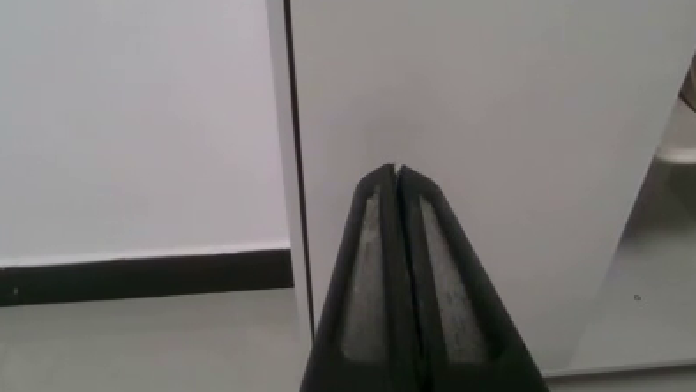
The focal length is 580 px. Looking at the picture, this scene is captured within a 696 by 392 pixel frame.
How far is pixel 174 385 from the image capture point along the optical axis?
680 mm

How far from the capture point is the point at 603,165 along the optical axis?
37.0cm

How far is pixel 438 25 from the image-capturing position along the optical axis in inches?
11.64

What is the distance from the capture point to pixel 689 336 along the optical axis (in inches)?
22.37

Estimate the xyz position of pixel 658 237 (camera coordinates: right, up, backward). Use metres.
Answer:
(0.359, -0.048, -0.667)

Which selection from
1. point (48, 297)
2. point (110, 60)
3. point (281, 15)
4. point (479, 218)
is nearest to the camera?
point (281, 15)

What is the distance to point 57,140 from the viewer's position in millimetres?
628

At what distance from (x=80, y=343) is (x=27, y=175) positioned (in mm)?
221

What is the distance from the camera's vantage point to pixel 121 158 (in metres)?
0.647

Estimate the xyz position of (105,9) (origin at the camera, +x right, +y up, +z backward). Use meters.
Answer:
(-0.227, 0.174, -0.546)

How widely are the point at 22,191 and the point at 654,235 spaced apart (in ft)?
2.399

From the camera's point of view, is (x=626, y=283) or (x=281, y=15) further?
(x=626, y=283)

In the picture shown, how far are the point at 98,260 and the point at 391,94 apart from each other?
55.4cm

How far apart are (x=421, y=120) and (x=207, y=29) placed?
31.6 centimetres

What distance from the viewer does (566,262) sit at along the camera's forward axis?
0.426m

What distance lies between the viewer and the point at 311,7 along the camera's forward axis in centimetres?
28.0

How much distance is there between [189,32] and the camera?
56.5 cm

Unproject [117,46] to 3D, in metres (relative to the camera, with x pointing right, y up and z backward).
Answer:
(-0.225, 0.146, -0.568)

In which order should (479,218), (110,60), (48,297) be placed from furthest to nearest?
1. (48,297)
2. (110,60)
3. (479,218)

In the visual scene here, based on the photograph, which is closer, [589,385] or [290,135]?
[290,135]

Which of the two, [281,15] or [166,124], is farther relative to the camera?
[166,124]

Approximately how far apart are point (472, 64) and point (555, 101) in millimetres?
60

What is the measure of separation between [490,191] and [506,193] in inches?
0.45
